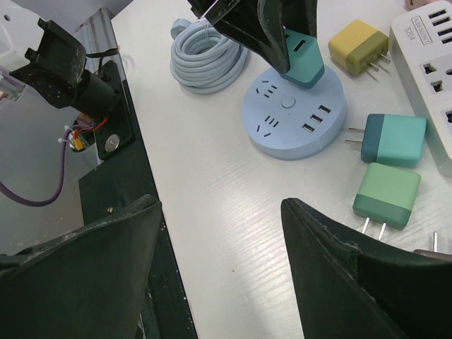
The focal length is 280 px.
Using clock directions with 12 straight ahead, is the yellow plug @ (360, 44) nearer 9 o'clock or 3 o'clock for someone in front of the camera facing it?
9 o'clock
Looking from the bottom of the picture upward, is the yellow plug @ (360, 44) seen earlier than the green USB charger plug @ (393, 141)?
No
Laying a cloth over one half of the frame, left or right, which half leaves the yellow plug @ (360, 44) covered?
Right
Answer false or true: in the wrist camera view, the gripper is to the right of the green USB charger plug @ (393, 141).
False
